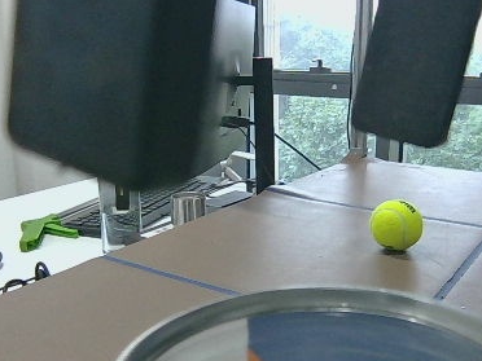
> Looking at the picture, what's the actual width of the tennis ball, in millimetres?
Roughly 66 millimeters.
